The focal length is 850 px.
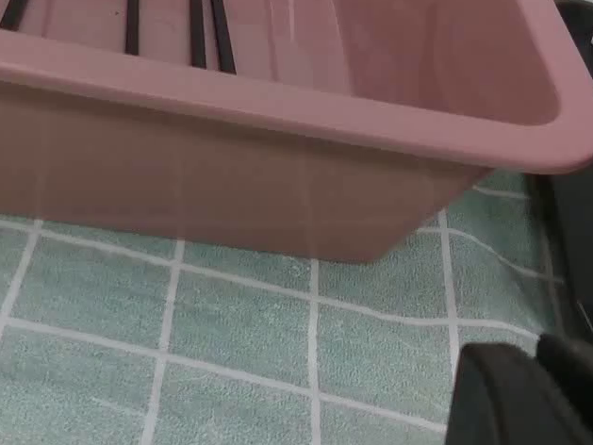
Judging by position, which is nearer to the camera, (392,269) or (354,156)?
(354,156)

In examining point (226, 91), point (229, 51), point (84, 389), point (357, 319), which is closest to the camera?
point (226, 91)

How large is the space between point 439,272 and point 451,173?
79 mm

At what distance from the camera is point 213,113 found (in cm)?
20.7

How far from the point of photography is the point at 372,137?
0.219 m

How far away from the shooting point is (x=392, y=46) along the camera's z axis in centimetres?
36.4

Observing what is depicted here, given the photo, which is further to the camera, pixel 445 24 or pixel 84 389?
pixel 445 24

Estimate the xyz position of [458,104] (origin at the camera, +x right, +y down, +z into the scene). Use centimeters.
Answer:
(5.6, -4.1, 30.3)

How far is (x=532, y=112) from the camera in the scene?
26.5 centimetres

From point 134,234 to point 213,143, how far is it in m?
0.066

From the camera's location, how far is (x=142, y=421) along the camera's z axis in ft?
0.782

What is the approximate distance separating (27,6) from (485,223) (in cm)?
21.0

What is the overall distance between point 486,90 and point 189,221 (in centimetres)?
10.7

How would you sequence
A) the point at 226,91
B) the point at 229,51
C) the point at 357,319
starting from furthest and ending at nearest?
the point at 229,51 → the point at 357,319 → the point at 226,91

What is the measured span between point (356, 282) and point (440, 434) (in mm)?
59

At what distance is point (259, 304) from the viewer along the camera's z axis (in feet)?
0.925

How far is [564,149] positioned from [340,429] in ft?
0.336

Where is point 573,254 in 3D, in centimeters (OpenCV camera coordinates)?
(9.6, 1.1, 31.4)

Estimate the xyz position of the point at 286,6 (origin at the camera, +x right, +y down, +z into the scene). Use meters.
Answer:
(-0.005, -0.106, 0.417)

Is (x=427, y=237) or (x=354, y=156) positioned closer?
(x=354, y=156)

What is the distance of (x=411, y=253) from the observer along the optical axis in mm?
323

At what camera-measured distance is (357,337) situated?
287 millimetres

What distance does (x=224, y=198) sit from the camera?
0.860 feet
